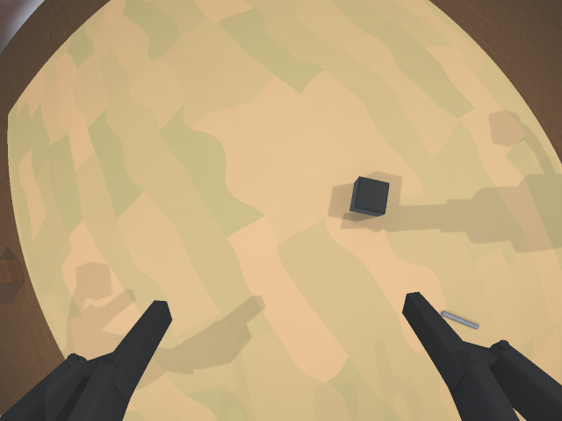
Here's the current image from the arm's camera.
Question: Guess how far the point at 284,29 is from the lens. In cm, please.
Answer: roughly 24.4 centimeters

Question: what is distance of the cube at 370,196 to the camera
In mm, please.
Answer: roughly 190 millimeters

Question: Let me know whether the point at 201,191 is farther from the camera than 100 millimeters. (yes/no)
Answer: yes

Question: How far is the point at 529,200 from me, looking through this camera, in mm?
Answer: roughly 194 millimeters

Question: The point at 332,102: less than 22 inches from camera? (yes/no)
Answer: yes

